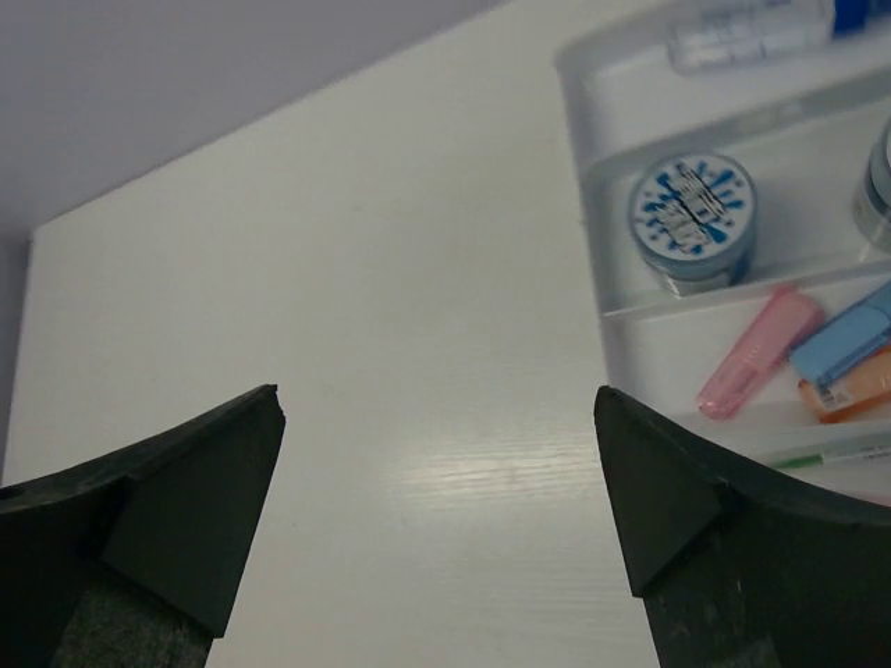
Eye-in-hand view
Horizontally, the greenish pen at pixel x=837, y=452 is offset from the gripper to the right.
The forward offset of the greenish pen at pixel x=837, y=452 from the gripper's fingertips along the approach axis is six centimetres.
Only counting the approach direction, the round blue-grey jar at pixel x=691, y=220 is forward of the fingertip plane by fourteen centimetres.
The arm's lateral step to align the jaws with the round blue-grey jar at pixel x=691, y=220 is twelve centimetres to the right.
